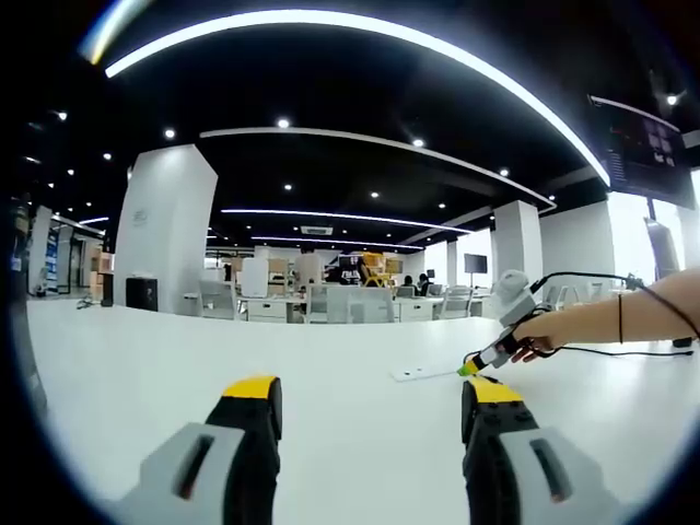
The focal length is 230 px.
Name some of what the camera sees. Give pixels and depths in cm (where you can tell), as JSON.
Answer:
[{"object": "black cord", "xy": [611, 351]}, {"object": "table", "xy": [142, 371]}, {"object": "power strip", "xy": [428, 371], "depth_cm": 42.1}]

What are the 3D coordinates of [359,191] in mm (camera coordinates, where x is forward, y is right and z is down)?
(4419, -148, -1538)

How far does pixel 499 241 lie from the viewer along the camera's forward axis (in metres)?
4.00

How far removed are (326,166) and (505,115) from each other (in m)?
2.81

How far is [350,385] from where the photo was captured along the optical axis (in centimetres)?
35.8

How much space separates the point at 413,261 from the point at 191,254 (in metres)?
4.85

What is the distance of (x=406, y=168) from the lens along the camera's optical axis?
3497 mm

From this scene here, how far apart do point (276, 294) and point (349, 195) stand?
2.73 meters

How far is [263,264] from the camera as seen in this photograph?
2.15 metres

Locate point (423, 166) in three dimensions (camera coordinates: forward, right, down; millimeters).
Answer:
(3388, 920, -1652)

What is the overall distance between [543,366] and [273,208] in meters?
5.43

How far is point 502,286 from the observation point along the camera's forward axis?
0.990 feet

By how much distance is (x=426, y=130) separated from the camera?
2540 millimetres

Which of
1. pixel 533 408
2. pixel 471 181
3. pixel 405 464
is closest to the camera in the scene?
pixel 405 464

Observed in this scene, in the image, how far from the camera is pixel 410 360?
0.50 metres

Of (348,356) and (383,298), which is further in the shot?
(383,298)

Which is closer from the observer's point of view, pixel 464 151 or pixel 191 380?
pixel 191 380

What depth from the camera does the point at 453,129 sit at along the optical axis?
95.58 inches
